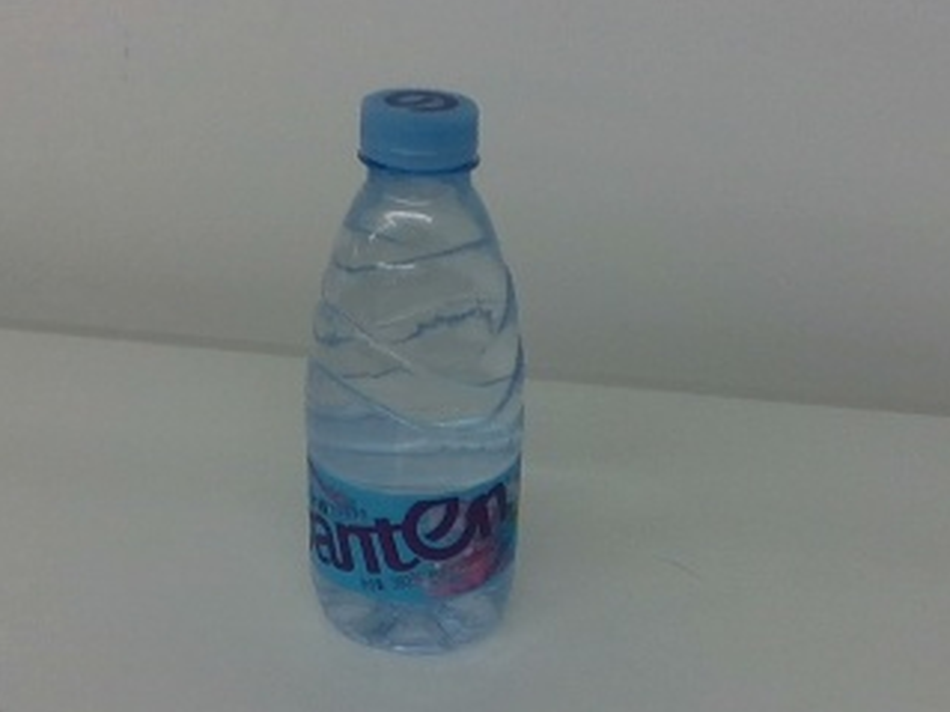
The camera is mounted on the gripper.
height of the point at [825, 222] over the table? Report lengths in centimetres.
It's 6.8 centimeters up.
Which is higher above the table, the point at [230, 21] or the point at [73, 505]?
The point at [230, 21] is higher.
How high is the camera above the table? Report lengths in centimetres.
It's 25.0 centimeters up.
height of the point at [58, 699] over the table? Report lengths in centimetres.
Its height is 0.0 centimeters.
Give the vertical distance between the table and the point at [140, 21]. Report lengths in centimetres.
It's 13.0 centimeters up.
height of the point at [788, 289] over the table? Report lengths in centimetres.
It's 3.5 centimeters up.
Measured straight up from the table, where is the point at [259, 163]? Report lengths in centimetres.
Its height is 7.3 centimeters.
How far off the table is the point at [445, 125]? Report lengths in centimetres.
Its height is 16.2 centimeters.
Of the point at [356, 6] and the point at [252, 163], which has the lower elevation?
The point at [252, 163] is lower.
